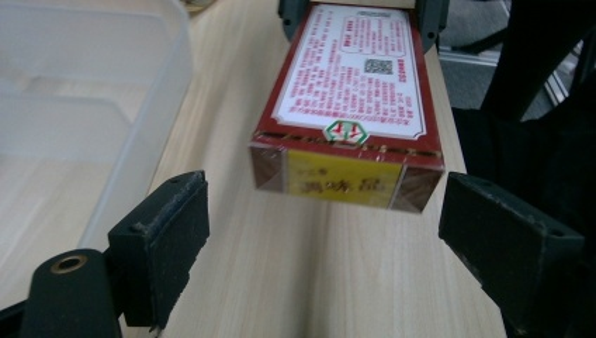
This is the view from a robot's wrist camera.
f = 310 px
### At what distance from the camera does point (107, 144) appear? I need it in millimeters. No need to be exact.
186 millimetres

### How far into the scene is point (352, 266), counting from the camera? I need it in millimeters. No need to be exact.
176 millimetres

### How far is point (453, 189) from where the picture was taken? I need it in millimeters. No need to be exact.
89 millimetres

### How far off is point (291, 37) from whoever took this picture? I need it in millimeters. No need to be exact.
161 millimetres

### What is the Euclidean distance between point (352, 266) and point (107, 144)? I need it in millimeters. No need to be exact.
165 millimetres

